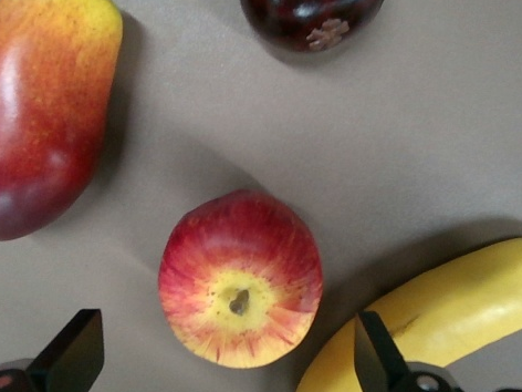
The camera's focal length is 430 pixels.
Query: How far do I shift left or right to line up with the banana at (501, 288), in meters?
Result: 0.122 m right
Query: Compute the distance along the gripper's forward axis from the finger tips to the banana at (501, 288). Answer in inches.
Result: 1.2 in
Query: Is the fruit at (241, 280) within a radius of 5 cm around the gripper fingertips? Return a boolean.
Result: True
